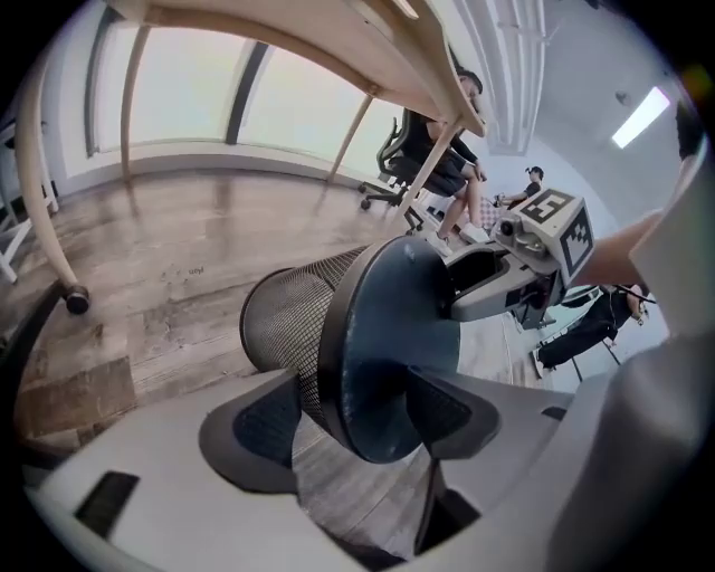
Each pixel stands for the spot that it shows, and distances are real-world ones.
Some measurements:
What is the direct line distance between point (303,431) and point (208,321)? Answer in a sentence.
Point (303,431) and point (208,321) are 11.9 in apart.
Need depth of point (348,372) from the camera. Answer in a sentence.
Relative to the camera, point (348,372) sits at a depth of 2.7 in.
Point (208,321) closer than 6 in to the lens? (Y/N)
N
